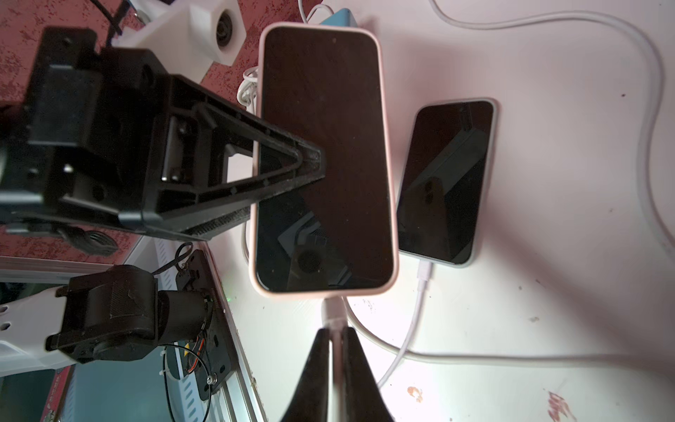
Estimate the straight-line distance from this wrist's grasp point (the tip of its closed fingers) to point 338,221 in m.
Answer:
0.052

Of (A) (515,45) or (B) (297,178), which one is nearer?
(B) (297,178)

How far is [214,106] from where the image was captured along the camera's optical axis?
115 millimetres

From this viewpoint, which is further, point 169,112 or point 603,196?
point 603,196

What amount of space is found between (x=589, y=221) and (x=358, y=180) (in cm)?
17.7

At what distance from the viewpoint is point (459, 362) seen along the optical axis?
0.615 feet

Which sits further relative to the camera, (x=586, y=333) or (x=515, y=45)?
(x=515, y=45)

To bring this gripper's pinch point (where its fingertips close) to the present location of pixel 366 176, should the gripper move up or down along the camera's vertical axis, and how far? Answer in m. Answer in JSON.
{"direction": "up", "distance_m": 0.066}

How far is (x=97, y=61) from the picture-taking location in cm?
8.9

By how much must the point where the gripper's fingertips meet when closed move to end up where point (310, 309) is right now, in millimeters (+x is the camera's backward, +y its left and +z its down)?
(-176, 26, 59)

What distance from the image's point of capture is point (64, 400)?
53.2cm

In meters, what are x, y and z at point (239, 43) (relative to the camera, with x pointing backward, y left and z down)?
(-0.163, 0.064, -0.105)

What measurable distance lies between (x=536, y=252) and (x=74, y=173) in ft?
0.877

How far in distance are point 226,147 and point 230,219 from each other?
41 mm

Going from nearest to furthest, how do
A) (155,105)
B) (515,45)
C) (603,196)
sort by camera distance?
(155,105) → (603,196) → (515,45)

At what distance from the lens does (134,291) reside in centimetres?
26.6

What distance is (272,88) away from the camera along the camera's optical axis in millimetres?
134

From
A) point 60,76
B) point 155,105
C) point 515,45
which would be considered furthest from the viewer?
point 515,45

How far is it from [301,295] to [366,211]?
0.051m

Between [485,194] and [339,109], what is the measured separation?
0.157 metres

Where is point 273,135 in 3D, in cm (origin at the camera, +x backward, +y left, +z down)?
(-12.4, 3.1, -3.5)

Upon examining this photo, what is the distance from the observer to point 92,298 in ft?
0.803

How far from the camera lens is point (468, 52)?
10.00 inches

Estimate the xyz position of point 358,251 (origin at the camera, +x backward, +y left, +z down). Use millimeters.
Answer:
(-120, -13, 21)

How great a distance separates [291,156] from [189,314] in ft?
0.993

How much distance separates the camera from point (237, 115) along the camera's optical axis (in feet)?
0.378

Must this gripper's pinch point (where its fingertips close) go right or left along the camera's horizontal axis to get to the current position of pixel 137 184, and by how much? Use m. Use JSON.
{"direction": "left", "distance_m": 0.080}
